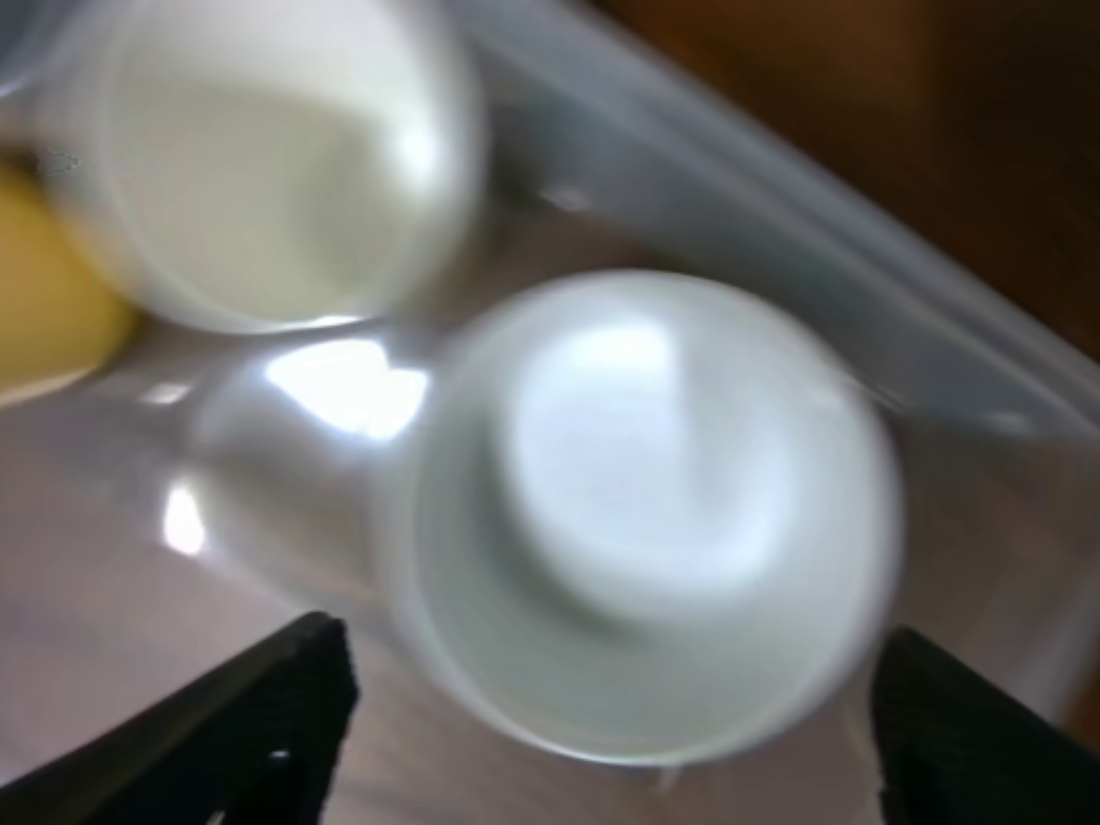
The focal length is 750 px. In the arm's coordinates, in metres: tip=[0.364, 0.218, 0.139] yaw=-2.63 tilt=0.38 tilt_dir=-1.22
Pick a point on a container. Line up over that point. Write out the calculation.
Container: pixel (163, 525)
Spot straight below the gripper: (578, 508)
Offset right in the image ≈ -0.134 m
Offset up in the image ≈ -0.011 m
Image right, in the arm's axes = (cos(yaw), sin(yaw)) = (cos(-2.63), sin(-2.63)) = (-0.872, -0.490)
Image up, in the arm's axes = (-sin(yaw), cos(yaw)) = (0.490, -0.872)
Move = offset right * image right + offset up * image up = -0.134 * (-0.872, -0.490) + (-0.011) * (0.490, -0.872) = (0.111, 0.075) m
New position = tip + move = (0.364, 0.218) + (0.111, 0.075) = (0.475, 0.293) m
Distance to move = sqrt(0.111^2 + 0.075^2) = 0.134 m
Lined up before moving (within 0.02 m)? 0.134 >= 0.02, so no
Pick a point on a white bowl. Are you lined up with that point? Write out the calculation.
White bowl: pixel (642, 516)
Spot straight below the gripper: (578, 508)
Offset right in the image ≈ 0.018 m
Offset up in the image ≈ -0.002 m
Image right, in the arm's axes = (cos(yaw), sin(yaw)) = (cos(-2.63), sin(-2.63)) = (-0.872, -0.490)
Image up, in the arm's axes = (-sin(yaw), cos(yaw)) = (0.490, -0.872)
Move = offset right * image right + offset up * image up = 0.018 * (-0.872, -0.490) + (-0.002) * (0.490, -0.872) = (-0.017, -0.007) m
New position = tip + move = (0.364, 0.218) + (-0.017, -0.007) = (0.347, 0.211) m
Distance to move = sqrt((-0.017)^2 + (-0.007)^2) = 0.018 m
Lined up (within 0.02 m)? 0.018 < 0.02, so yes
